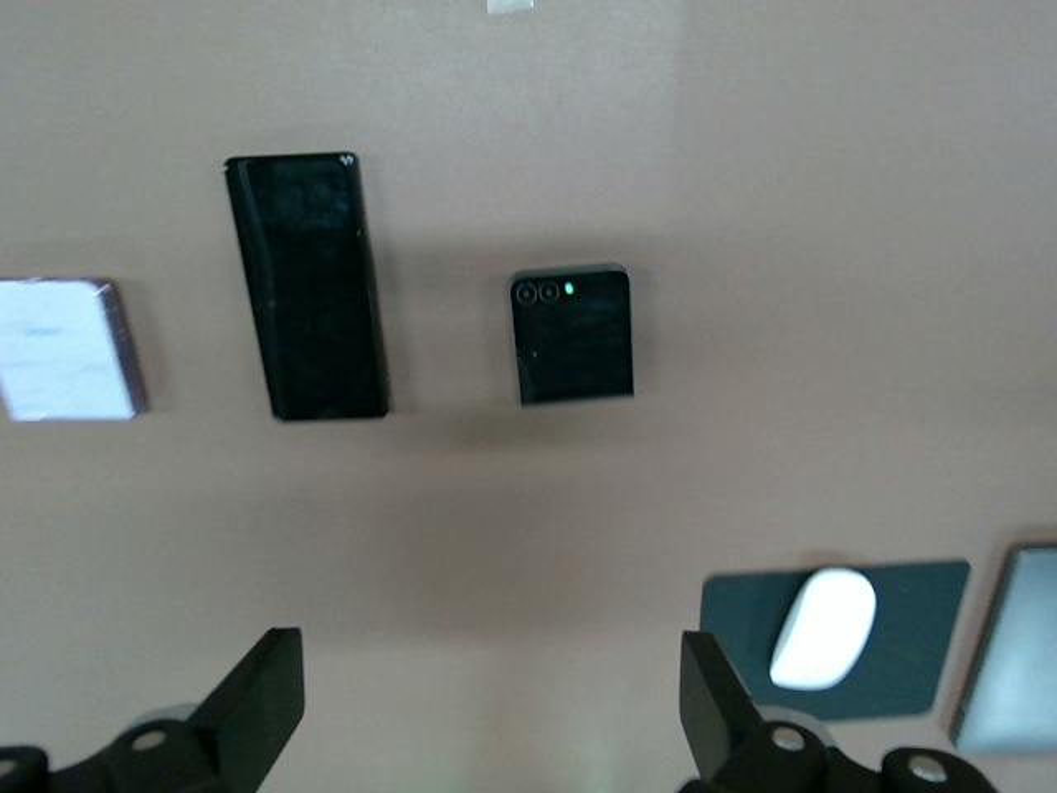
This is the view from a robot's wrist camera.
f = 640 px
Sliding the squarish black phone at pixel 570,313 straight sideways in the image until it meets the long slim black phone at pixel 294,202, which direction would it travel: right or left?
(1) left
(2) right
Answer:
(1) left
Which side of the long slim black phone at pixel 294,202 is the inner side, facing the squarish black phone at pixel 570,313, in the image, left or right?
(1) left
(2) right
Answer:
(2) right
